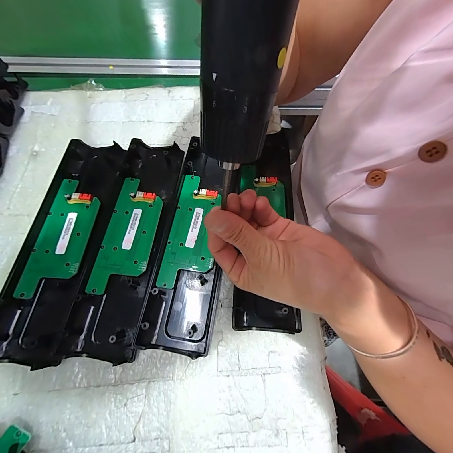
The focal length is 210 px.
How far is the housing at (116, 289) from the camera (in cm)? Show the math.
Opposite edges: (136, 138), (96, 359)
Actual span ≈ 25.7 cm
Span in the image = √((136 - 96)² + (359 - 138)²) = 225 px
Distance from the camera = focal length × actual span / span in the image = 210 × 25.7 / 225 = 24.0 cm
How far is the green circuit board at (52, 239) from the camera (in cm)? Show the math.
Opposite edges: (77, 180), (25, 299)
Actual span ≈ 14.4 cm
Span in the image = √((77 - 25)² + (299 - 180)²) = 130 px
Distance from the camera = focal length × actual span / span in the image = 210 × 14.4 / 130 = 23.3 cm
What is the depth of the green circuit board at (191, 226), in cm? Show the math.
Opposite edges: (198, 176), (167, 289)
Actual span ≈ 13.3 cm
Span in the image = √((198 - 167)² + (289 - 176)²) = 117 px
Distance from the camera = focal length × actual span / span in the image = 210 × 13.3 / 117 = 23.9 cm
